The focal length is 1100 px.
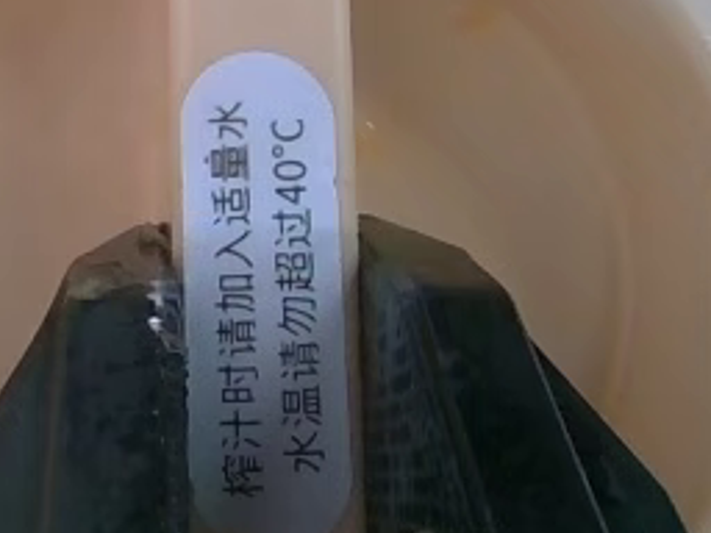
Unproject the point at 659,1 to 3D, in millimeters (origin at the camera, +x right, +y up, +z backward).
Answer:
(30, 27, -115)

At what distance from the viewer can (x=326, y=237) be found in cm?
9.1

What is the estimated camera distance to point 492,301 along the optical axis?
0.081 meters

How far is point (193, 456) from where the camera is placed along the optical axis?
0.283ft

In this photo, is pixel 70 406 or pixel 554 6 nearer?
pixel 70 406

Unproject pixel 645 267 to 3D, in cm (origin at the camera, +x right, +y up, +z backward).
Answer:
(3.0, 0.0, -12.4)

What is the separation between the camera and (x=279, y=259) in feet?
0.293

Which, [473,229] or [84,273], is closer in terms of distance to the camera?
[84,273]

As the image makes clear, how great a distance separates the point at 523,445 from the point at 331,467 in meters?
0.021

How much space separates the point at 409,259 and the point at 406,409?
0.014m

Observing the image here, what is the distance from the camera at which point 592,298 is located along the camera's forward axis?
128 mm

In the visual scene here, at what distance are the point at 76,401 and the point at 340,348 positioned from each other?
0.98 inches

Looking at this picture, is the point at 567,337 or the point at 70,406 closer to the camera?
the point at 70,406

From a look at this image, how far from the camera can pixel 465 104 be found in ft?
0.436

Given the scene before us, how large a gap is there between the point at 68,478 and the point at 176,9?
1.85 inches

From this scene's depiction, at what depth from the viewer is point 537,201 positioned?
5.17 inches

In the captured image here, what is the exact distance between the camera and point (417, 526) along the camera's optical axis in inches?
2.98

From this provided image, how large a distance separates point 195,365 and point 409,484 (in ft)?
0.064

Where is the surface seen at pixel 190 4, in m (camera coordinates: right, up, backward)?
(-0.015, 0.024, -0.096)

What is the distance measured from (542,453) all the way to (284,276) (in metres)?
0.026

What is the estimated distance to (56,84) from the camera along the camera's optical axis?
4.81 inches
